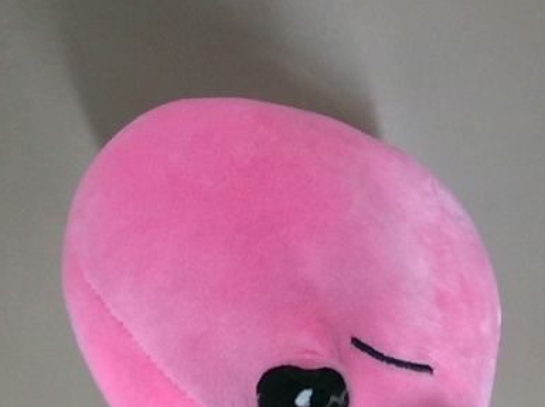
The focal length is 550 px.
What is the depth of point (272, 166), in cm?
20.5
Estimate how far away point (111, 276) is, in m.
0.180
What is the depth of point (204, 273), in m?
0.177
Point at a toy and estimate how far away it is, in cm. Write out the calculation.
Position in the image: (248, 238)
Opposite edges: (65, 288), (496, 288)
Span in the image = 496 - 65 = 431 px
Actual span ≈ 15.2 cm
Distance = focal length · actual span / span in the image = 550 · 15.2 / 431 = 19.4 cm
